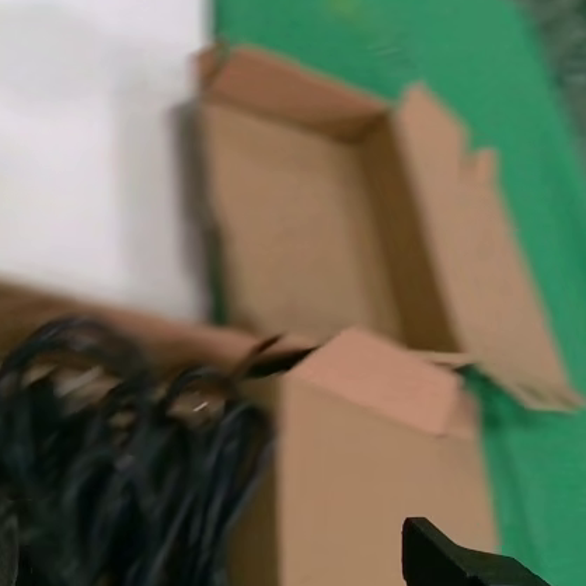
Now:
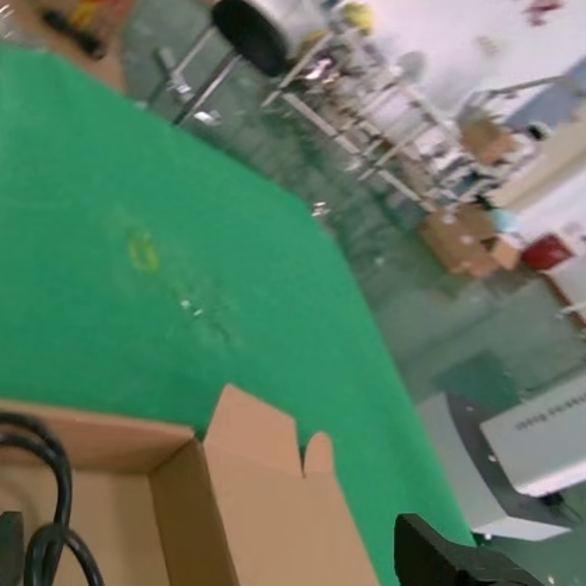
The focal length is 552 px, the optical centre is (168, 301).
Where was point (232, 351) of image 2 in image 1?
[413, 83]
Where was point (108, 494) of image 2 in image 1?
[326, 149]
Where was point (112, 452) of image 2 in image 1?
[332, 115]
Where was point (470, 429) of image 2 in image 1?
out of view
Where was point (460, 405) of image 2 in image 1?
out of view
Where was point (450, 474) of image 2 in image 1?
out of view
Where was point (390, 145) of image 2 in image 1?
out of view
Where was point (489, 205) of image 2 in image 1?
out of view
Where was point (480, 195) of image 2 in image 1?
out of view
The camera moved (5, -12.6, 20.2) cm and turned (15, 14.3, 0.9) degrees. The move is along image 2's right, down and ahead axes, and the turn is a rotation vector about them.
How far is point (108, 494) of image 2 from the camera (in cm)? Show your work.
Match in image 1: (326, 149)
Lens distortion: small
Without the rotation = (326, 149) rotated by (-15, -14.3, -0.9) degrees = (179, 299)
Parallax in y = 299 - 494 = -195 px
Pixels from centre = 299 - 301 = -2 px
Depth = (focal length * move down - pixels from centre * move ahead) / parallax = (552 * (-12.6) - (-2) * 20.2) / (-195) = (-6955.2 - (-40.4)) / (-195) = -6914.8 / (-195) = 35.5 cm
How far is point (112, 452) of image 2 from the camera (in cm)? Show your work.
Match in image 1: (332, 115)
Lens distortion: small
Without the rotation = (332, 115) rotated by (-15, -14.3, -0.9) degrees = (183, 270)
Parallax in y = 270 - 452 = -182 px
Pixels from centre = 270 - 301 = -31 px
Depth = (focal length * move down - pixels from centre * move ahead) / parallax = (552 * (-12.6) - (-31) * 20.2) / (-182) = (-6955.2 - (-626.2)) / (-182) = -6329 / (-182) = 34.8 cm
